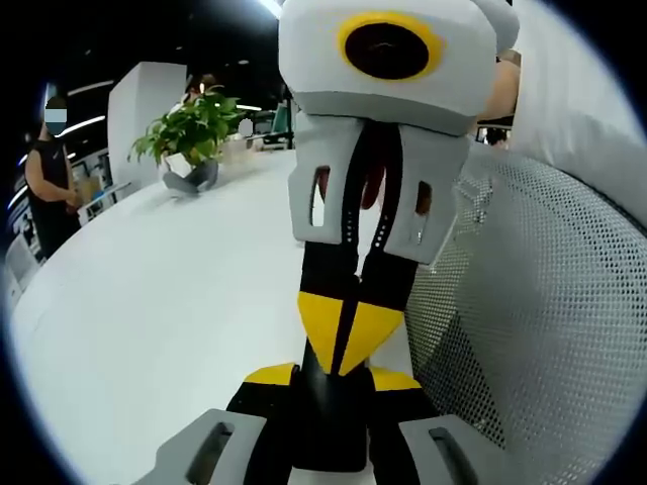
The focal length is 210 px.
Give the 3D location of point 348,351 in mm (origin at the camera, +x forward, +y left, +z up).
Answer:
(111, -8, -50)

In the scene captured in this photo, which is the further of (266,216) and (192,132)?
(192,132)

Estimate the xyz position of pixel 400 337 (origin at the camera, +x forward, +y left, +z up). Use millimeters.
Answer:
(149, -50, -58)

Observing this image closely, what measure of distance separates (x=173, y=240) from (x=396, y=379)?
0.35 m

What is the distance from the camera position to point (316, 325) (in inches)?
4.38

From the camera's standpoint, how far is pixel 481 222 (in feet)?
0.51

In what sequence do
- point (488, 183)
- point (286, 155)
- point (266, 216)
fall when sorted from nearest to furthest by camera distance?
1. point (488, 183)
2. point (266, 216)
3. point (286, 155)

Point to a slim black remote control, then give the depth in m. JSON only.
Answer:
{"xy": [331, 424], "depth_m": 0.081}

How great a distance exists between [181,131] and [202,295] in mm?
537

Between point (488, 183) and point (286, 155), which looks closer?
point (488, 183)

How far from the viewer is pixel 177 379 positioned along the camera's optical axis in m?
0.11

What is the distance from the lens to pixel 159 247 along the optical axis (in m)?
0.25

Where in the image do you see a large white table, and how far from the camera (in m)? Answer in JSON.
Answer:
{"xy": [153, 303], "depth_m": 0.162}

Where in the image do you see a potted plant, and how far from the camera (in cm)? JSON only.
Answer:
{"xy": [192, 132], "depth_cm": 41.6}

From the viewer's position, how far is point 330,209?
99 millimetres

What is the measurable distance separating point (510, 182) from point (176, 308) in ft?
1.08

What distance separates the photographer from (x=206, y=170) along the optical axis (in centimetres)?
48.5

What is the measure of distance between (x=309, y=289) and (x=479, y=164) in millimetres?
209

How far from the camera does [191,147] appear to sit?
0.44m

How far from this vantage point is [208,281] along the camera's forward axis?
197mm
